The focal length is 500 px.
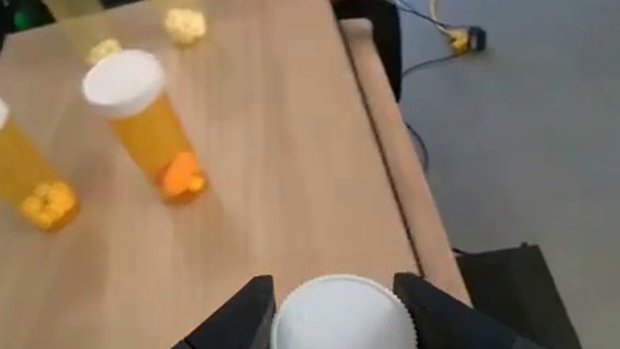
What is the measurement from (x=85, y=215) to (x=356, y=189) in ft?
0.384

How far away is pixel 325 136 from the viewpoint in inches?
8.73

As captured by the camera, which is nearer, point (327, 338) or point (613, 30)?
point (327, 338)

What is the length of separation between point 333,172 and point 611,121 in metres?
1.505

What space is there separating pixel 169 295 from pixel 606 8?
1962mm

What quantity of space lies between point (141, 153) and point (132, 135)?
12 millimetres

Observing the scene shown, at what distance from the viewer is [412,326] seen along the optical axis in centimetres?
8.9

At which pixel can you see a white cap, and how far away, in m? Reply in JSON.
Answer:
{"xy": [344, 346], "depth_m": 0.088}

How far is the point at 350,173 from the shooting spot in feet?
0.681

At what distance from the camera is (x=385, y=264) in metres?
0.181

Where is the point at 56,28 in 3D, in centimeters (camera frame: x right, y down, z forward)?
(-15.5, -8.9, 30.5)

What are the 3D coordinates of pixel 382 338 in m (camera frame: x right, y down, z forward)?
(0.013, 0.030, 0.089)

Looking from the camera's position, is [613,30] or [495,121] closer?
[495,121]

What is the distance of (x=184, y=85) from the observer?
10.04 inches

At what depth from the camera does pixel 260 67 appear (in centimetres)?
25.5

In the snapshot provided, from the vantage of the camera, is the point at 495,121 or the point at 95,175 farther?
the point at 495,121

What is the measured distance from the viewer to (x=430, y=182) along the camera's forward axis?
140.3 centimetres

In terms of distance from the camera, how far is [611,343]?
3.548 ft
